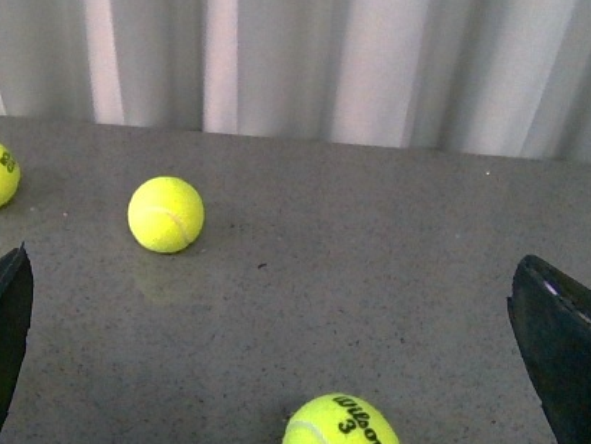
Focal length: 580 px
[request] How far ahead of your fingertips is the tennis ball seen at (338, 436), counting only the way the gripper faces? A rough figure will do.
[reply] Depth-wise, along the approach, the tennis ball seen at (338, 436) lies in front of the fingers by 11 centimetres.
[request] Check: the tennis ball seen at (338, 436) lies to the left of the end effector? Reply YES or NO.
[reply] NO.
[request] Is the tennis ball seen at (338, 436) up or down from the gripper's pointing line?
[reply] In the gripper's frame, the vertical direction toward the tennis ball seen at (338, 436) is down.
